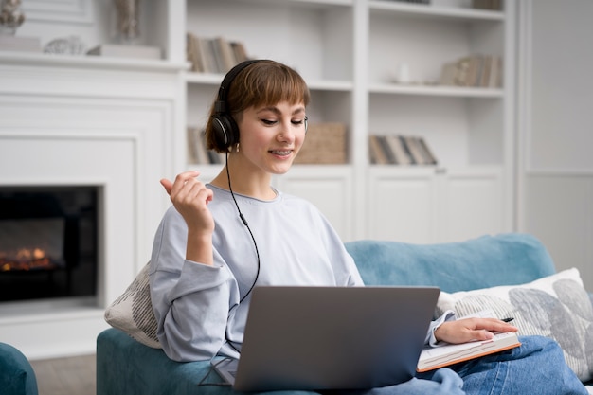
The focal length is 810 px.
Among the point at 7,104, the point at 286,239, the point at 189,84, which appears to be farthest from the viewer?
the point at 189,84

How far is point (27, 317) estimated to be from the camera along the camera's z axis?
386cm

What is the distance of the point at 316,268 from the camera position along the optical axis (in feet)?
6.04

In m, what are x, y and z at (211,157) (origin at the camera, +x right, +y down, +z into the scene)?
(-0.47, -0.22, 4.44)

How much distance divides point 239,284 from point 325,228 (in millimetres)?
331

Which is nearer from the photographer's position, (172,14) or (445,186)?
(172,14)

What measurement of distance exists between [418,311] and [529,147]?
4014 mm

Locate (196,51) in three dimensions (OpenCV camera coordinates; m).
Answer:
(-0.54, -0.79, 4.39)

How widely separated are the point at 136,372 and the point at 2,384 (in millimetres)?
282

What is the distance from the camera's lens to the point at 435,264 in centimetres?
234

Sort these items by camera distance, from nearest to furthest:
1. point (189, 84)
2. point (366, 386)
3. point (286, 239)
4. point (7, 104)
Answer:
1. point (366, 386)
2. point (286, 239)
3. point (7, 104)
4. point (189, 84)

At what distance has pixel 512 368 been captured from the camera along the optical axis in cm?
173

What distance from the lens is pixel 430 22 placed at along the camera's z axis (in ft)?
17.4

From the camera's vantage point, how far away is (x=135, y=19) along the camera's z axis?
4.07 m

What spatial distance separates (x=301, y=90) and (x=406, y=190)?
3.16 meters

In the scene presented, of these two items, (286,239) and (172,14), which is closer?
(286,239)

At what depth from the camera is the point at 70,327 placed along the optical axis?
3.95m

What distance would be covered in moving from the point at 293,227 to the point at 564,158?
360cm

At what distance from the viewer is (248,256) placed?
1.73 m

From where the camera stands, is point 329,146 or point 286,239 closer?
point 286,239

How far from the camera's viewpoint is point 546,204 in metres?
5.12

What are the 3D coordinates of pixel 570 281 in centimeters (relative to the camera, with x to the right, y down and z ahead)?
(80, 24, 235)

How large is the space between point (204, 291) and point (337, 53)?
138 inches
